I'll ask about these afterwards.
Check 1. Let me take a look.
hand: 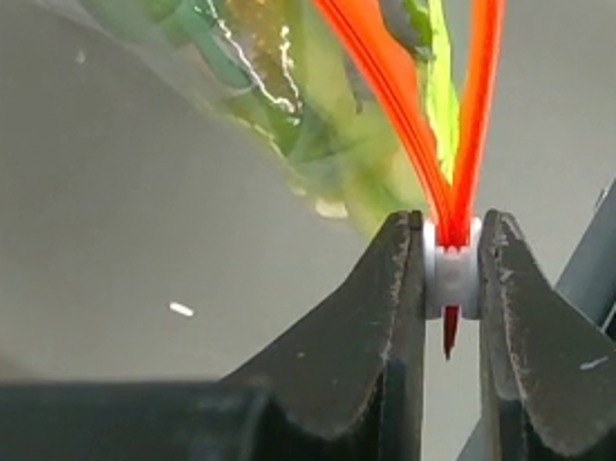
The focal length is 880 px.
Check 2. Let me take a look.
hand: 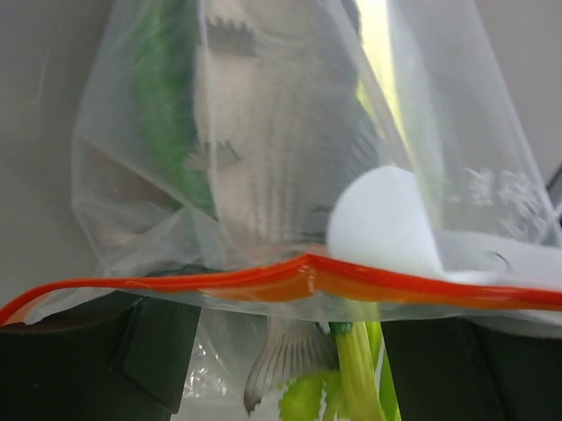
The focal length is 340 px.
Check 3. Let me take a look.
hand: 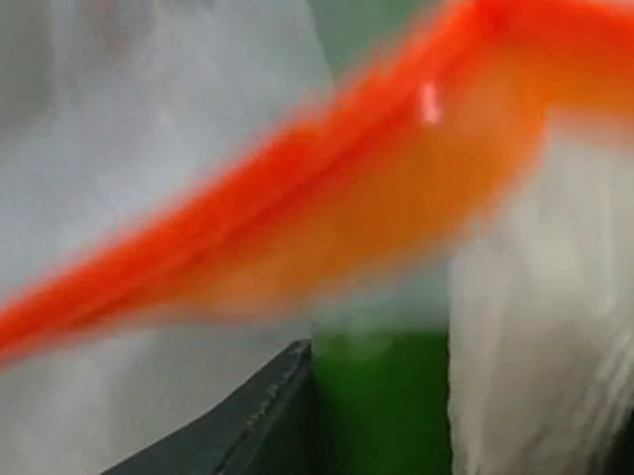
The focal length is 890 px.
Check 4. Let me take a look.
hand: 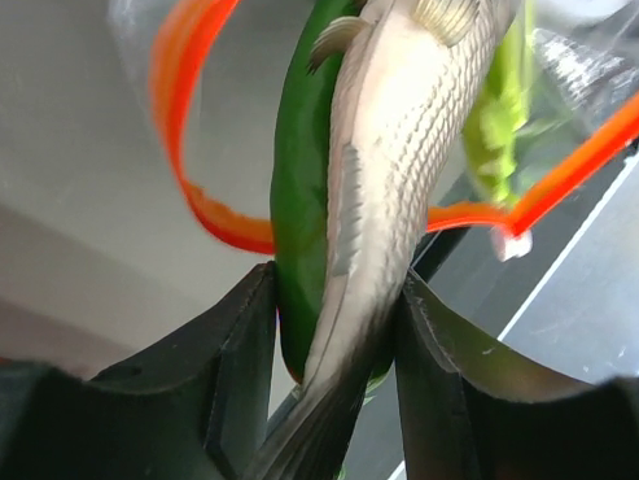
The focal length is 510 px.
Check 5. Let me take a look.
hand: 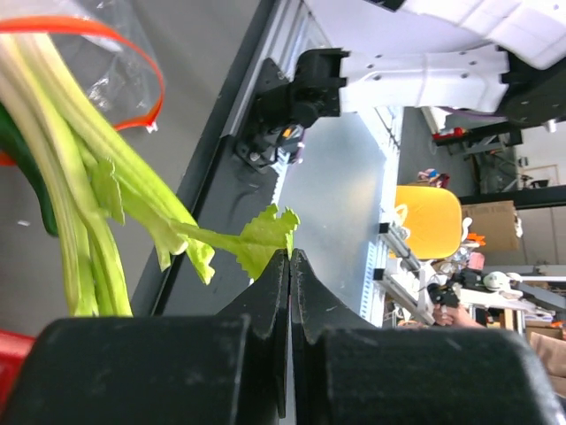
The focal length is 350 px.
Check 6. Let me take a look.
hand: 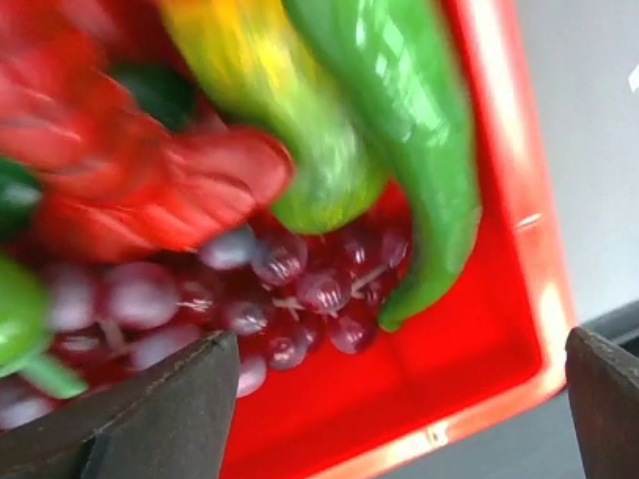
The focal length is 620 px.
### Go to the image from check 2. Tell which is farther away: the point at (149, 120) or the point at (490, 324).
the point at (149, 120)

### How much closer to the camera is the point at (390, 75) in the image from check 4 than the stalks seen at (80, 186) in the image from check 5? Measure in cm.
9.4 cm

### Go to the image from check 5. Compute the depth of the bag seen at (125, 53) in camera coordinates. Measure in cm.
37.5 cm

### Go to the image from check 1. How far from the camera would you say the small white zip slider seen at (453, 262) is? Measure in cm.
13.4 cm

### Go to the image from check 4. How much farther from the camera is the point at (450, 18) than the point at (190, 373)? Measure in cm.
4.8 cm

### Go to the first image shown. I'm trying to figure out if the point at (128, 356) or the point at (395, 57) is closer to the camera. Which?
the point at (395, 57)

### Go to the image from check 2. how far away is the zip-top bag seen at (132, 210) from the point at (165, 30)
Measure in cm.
7.4 cm

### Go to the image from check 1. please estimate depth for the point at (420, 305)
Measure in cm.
12.8 cm

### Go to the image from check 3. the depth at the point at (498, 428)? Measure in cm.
11.1 cm

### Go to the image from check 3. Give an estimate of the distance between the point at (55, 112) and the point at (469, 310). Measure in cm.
9.1 cm

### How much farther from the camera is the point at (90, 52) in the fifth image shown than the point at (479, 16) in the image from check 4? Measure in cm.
21.7 cm

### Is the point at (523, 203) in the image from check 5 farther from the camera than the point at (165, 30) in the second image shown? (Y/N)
Y

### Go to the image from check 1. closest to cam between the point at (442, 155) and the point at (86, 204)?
the point at (442, 155)

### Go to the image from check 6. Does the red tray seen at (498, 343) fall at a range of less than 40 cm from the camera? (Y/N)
Y

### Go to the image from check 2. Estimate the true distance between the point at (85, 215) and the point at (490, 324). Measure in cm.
14.8 cm

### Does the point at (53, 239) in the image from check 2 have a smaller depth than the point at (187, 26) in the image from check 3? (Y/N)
Y

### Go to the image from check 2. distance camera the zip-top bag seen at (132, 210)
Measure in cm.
14.6 cm

